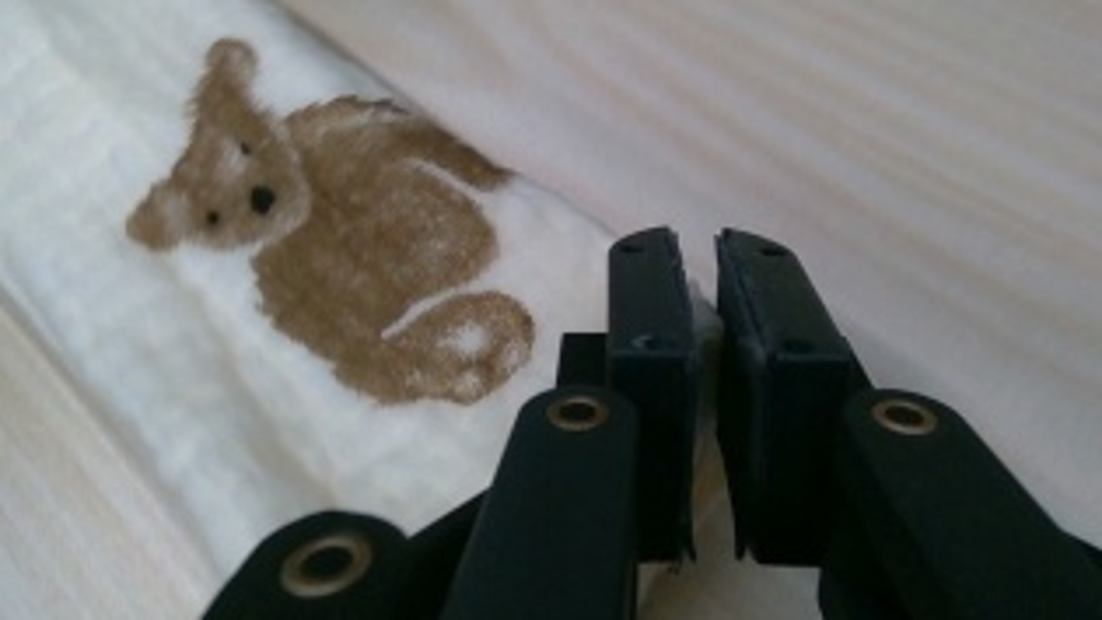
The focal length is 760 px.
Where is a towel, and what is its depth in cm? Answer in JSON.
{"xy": [302, 288], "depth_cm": 10.7}
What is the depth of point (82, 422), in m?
0.128
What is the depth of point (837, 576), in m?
0.071
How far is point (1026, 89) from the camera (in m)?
0.151
